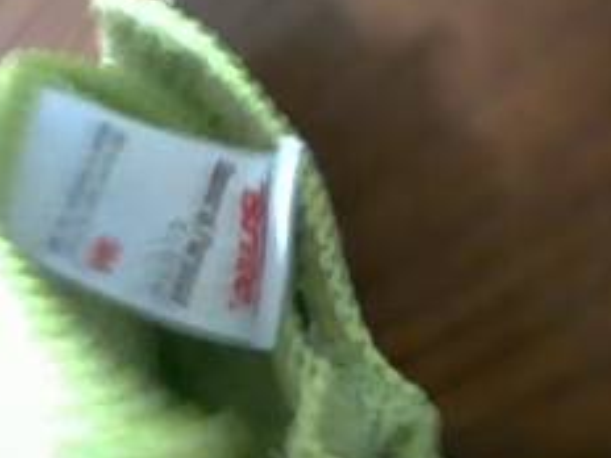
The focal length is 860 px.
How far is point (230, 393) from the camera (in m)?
0.101
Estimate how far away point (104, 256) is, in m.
0.091
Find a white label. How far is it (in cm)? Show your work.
Pixel: (151, 209)
Edge pixels: (135, 309), (171, 132)
Apparent span = √((171 - 135)² + (309 - 132)²) = 181 px
Physical span ≈ 2.0 cm
Depth = focal length × physical span / apparent span = 860 × 2.0 / 181 = 9.5 cm
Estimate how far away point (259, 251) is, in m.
0.092
